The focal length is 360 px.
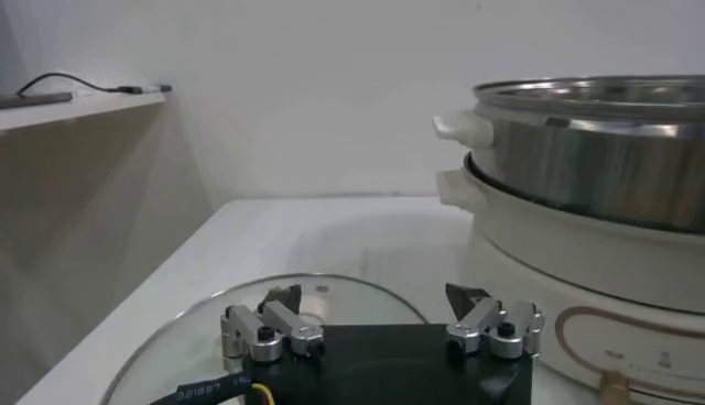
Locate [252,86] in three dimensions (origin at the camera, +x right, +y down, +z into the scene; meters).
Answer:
(-0.190, -0.219, 0.663)

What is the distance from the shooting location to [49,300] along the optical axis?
2.917 feet

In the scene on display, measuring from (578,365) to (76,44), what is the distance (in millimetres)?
901

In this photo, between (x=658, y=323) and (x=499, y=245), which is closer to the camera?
(x=658, y=323)

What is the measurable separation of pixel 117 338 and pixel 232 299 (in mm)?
117

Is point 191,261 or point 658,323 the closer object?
point 658,323

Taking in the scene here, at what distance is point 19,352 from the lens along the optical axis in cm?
96.5

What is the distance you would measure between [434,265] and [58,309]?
3.168 feet

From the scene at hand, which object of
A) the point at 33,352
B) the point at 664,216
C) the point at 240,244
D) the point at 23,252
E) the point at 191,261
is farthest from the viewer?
the point at 33,352

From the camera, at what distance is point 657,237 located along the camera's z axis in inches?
8.47

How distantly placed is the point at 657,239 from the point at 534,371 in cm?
15.1

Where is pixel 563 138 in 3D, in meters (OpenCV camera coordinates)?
(0.136, -0.044, 0.235)

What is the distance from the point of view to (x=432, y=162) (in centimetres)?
68.2

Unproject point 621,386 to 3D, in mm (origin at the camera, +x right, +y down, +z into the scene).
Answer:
(188, 128, 253)

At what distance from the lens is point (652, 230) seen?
0.21m

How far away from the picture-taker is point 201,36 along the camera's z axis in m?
0.64

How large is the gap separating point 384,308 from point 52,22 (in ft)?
2.58

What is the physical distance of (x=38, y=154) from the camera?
74.6cm

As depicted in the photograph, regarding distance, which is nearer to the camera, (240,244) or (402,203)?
(240,244)

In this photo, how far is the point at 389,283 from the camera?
0.44 m

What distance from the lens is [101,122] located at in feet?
2.33

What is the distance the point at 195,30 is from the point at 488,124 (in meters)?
0.57

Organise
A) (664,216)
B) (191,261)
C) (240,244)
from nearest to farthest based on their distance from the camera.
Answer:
1. (664,216)
2. (191,261)
3. (240,244)
